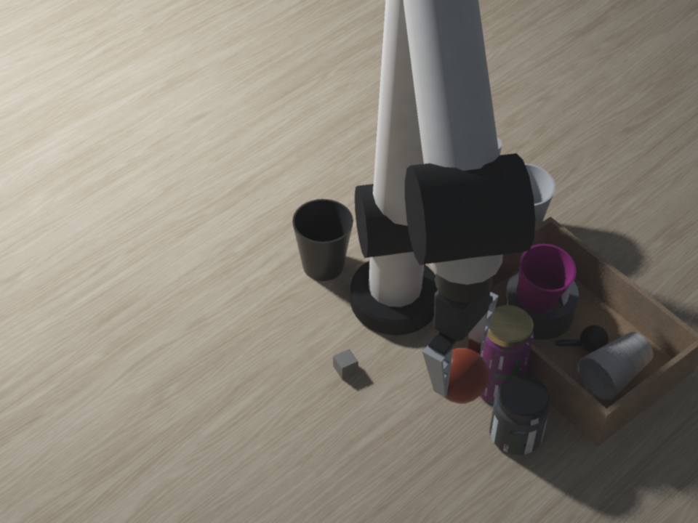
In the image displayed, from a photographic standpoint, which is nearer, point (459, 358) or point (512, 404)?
point (459, 358)

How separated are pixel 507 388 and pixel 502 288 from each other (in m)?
0.268

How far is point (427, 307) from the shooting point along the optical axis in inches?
69.95

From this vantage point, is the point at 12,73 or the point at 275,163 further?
the point at 12,73

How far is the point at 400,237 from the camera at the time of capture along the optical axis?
1.649 metres

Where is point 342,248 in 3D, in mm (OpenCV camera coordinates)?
(-9, -19, 1804)

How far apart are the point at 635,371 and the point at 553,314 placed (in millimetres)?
140

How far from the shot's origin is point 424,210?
1.176 m

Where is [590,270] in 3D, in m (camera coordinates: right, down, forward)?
(0.358, 0.013, 1.818)

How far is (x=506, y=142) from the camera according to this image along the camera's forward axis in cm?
205.9

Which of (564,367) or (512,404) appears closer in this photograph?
(512,404)

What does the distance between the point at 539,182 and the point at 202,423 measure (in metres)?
0.634

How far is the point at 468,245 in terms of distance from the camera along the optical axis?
1197mm

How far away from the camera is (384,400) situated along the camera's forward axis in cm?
171.1

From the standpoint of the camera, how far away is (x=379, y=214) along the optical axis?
64.44 inches

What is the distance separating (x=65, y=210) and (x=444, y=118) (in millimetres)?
916

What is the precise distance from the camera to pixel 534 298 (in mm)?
1713
